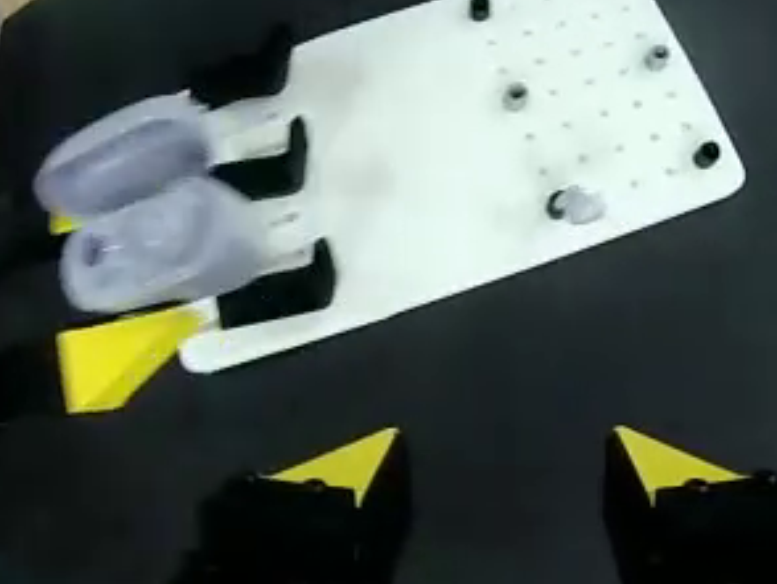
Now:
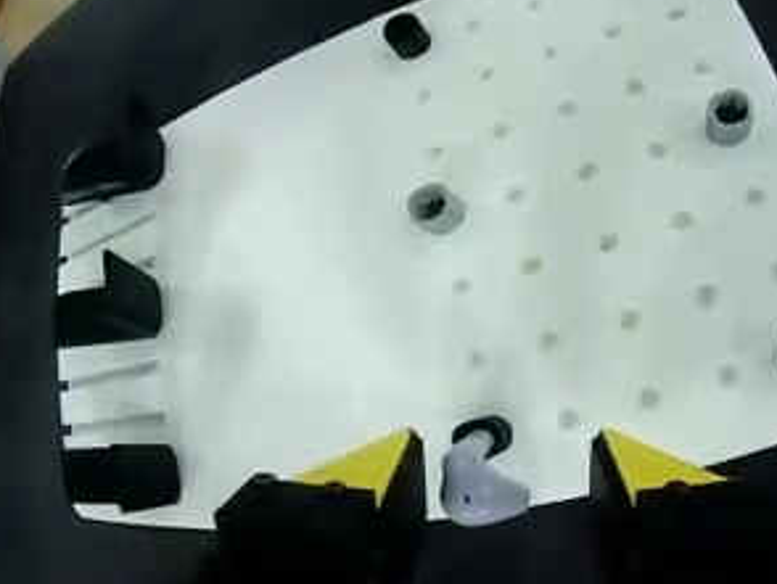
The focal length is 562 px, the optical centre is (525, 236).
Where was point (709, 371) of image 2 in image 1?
[660, 170]
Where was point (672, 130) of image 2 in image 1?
[629, 64]
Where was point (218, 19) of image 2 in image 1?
out of view
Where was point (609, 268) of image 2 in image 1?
[606, 125]
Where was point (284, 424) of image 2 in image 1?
[422, 227]
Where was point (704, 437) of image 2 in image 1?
[664, 201]
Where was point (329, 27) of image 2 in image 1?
out of view
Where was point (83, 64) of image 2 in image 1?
[132, 15]
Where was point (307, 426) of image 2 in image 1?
[441, 225]
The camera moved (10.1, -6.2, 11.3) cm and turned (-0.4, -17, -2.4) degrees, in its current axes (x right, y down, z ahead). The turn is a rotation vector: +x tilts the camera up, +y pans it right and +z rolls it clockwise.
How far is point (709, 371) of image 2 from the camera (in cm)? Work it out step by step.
Match in image 1: (660, 170)
Lens distortion: too large to triangulate
Depth by eye ≈ 12.4 cm
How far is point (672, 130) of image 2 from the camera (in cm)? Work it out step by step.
Match in image 1: (629, 64)
Lens distortion: too large to triangulate
Depth by eye ≈ 14.2 cm
